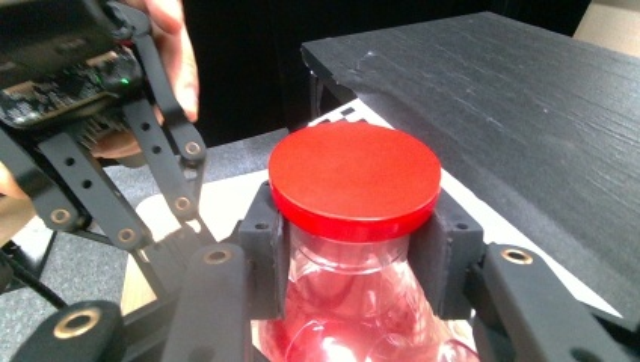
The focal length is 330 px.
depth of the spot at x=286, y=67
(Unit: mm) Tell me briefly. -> Estimated at 1145 millimeters.
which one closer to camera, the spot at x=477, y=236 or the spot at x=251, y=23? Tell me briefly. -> I'd say the spot at x=477, y=236.
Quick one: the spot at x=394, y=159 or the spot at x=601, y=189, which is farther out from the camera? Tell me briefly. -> The spot at x=601, y=189, I'd say.
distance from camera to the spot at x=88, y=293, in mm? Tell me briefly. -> Roughly 1080 millimeters.
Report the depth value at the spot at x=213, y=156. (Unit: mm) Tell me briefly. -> 1398 millimeters.
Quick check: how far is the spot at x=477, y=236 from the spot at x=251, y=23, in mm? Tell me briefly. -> I'd say 1095 millimeters.
